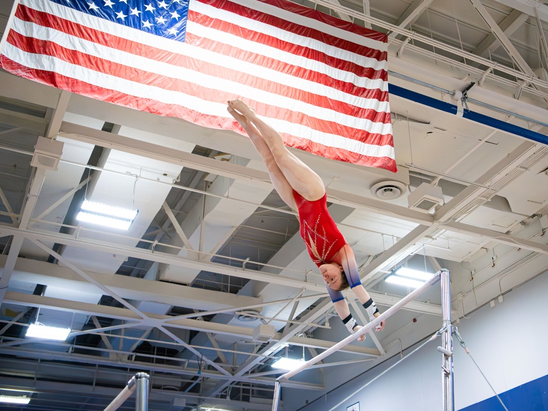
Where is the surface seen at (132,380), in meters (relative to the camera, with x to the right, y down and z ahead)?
(-1.00, 1.24, 3.79)

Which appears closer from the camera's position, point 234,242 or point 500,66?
point 500,66

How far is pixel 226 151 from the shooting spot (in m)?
9.36

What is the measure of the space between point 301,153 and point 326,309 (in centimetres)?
576

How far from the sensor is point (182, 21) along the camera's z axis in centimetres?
684

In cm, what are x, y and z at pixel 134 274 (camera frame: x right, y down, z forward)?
(-426, 211, 1627)

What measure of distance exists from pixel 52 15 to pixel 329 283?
4.42 m

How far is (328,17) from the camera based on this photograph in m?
7.67

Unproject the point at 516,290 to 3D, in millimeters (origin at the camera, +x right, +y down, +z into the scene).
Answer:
(5373, 1885, 11889)

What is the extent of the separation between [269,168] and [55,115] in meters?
3.87

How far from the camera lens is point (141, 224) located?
36.3ft

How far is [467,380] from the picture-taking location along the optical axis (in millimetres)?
12114

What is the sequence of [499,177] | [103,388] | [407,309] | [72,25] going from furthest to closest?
[103,388] → [407,309] → [499,177] → [72,25]

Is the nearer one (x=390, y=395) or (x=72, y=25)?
(x=72, y=25)

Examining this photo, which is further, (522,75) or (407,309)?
(407,309)

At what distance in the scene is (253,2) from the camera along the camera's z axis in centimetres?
724

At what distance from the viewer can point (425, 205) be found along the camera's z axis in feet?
38.5

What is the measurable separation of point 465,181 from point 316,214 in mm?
5250

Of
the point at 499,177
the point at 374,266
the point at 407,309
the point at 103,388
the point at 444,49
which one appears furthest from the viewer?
the point at 103,388

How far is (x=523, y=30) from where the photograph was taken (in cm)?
947

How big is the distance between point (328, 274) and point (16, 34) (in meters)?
4.32

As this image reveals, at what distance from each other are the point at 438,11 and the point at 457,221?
4.48m

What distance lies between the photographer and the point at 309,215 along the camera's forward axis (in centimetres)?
598
